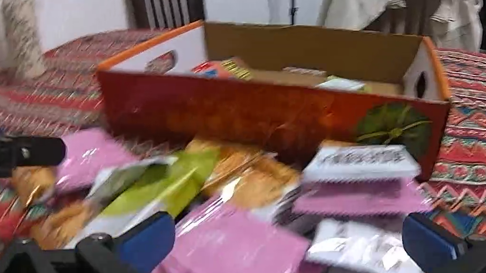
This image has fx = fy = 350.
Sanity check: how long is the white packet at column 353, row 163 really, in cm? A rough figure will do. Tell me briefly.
6 cm or so.
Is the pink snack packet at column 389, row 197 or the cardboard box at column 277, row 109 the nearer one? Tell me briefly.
The pink snack packet.
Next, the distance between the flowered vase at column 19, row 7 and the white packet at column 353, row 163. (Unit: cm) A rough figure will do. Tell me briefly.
62 cm
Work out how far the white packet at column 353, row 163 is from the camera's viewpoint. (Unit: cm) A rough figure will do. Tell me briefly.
Looks like 20 cm.
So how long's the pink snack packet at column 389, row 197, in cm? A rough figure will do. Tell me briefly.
close to 7 cm
